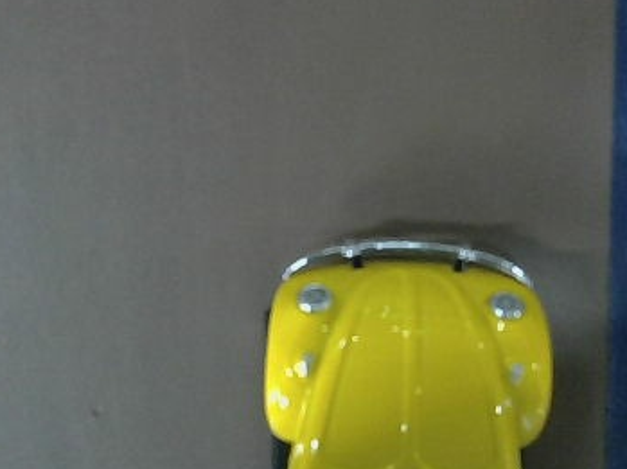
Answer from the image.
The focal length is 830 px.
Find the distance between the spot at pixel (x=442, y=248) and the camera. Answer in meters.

0.148 meters.

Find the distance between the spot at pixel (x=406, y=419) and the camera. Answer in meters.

0.127 meters.

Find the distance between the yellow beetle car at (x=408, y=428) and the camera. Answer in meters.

0.127 meters.

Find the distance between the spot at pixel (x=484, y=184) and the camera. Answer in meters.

0.150 meters.

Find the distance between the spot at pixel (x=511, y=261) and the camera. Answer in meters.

0.152 meters.

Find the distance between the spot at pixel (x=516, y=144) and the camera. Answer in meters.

0.148 meters.

